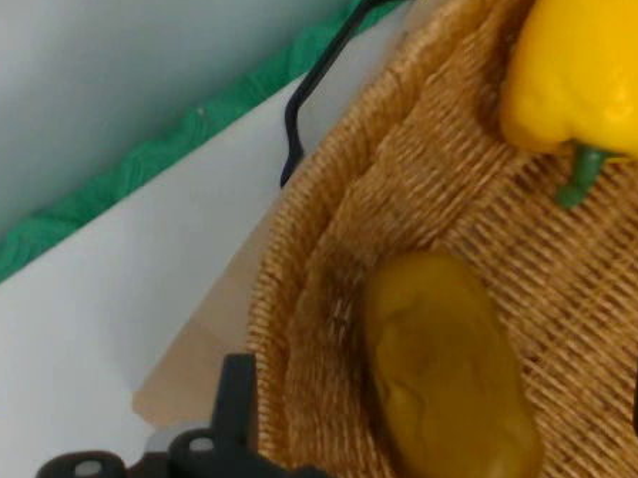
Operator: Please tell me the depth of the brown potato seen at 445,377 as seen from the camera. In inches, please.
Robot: I'd say 11.0 in.
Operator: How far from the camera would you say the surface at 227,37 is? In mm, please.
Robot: 614 mm or so.
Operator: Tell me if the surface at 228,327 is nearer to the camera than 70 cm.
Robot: Yes.
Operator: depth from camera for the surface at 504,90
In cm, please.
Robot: About 32.0 cm from the camera.
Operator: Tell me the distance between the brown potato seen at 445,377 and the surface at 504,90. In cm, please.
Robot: They're about 11.1 cm apart.
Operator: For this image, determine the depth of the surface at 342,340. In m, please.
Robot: Its depth is about 0.335 m.
